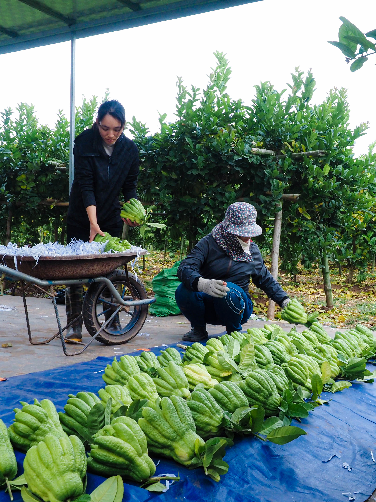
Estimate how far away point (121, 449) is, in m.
1.980
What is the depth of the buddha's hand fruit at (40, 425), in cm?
219.3
